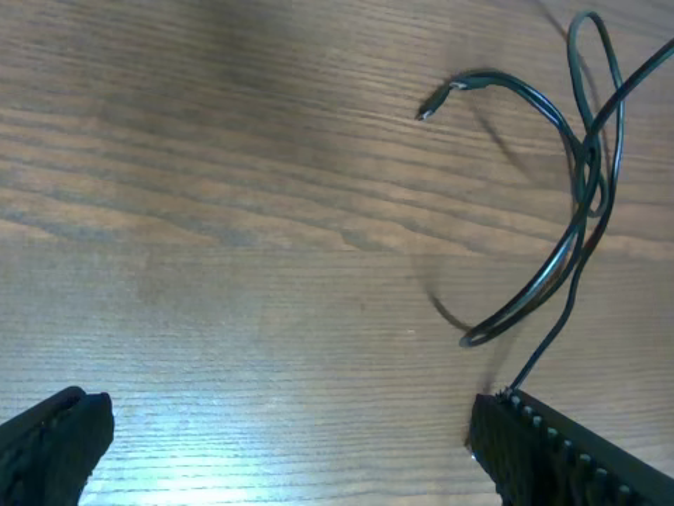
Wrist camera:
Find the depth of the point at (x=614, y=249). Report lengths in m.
approx. 0.382 m
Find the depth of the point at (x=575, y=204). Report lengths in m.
approx. 0.370 m
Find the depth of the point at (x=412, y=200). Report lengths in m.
approx. 0.317 m
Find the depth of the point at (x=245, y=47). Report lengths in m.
approx. 0.279 m
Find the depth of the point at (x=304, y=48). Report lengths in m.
approx. 0.294 m
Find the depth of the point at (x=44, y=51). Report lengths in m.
approx. 0.236 m
